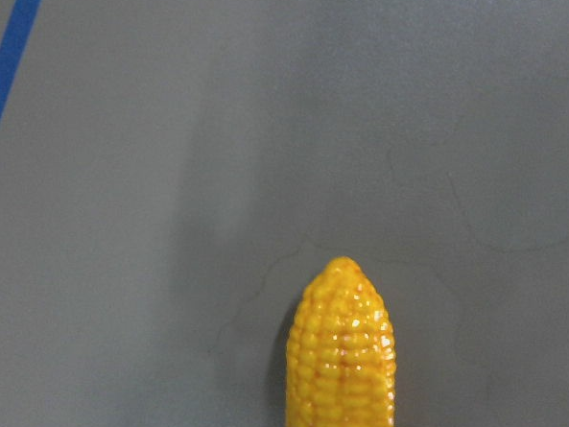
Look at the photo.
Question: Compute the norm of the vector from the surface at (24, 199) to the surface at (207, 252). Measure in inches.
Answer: They're about 3.2 inches apart.

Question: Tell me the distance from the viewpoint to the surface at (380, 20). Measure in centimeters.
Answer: The depth is 16.9 centimeters.

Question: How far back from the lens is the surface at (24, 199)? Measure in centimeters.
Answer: Approximately 18.7 centimeters.

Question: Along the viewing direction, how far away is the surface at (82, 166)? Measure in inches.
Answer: It's roughly 7.2 inches from the lens.

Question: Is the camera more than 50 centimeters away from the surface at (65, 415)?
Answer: no

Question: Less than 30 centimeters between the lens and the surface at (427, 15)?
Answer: yes

